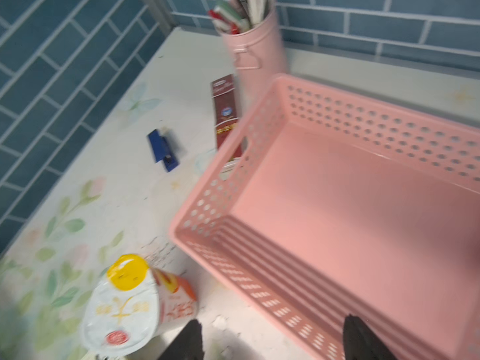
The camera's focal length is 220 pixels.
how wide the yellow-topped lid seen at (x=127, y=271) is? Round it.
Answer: About 4 centimeters, judging by the image.
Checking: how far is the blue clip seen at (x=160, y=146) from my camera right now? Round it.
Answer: About 41 centimeters from the camera.
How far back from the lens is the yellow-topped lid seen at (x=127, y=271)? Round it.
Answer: Estimated at 25 centimeters.
